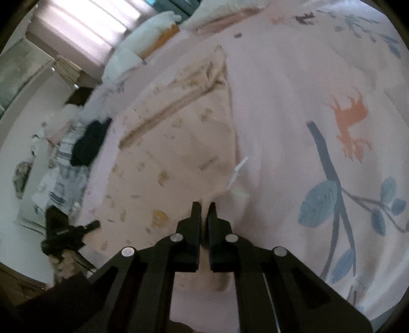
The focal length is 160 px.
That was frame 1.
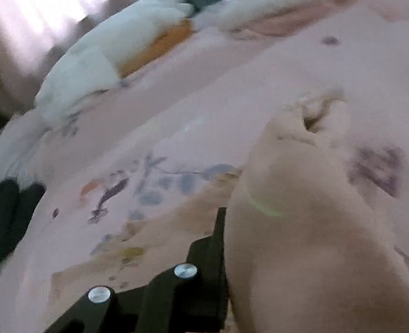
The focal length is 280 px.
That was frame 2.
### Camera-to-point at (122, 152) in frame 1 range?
about 38.0 cm

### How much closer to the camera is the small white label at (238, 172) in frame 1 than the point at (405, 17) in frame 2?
15.7 cm

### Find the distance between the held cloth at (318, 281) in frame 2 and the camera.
about 6.8 cm

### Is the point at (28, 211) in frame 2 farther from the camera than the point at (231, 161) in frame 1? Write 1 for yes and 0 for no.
1

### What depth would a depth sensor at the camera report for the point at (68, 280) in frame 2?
about 27.9 cm

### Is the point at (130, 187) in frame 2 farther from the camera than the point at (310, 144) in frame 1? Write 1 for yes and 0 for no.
1

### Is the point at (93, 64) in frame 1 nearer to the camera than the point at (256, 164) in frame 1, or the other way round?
the point at (256, 164) in frame 1

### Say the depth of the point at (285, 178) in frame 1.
about 11.5 cm

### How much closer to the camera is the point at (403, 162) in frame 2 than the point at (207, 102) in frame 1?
7.1 cm

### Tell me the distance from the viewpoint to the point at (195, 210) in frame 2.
about 26.1 cm

